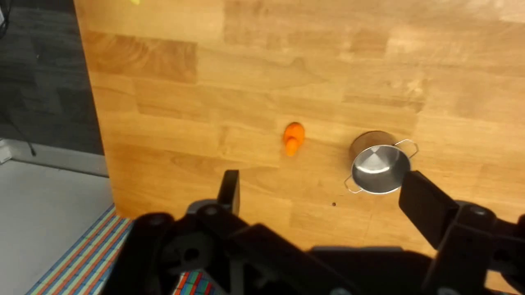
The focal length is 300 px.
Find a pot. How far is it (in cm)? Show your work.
Position in the image: (382, 165)
Edge pixels: (376, 194), (387, 132)
Span in the image = √((387 − 376)² + (194 − 132)²) = 63 px
Physical span ≈ 11.0 cm
Depth = focal length × physical span / span in the image = 300 × 11.0 / 63 = 52.4 cm
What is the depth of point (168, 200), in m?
0.706
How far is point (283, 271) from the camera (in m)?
0.078
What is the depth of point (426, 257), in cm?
9.1
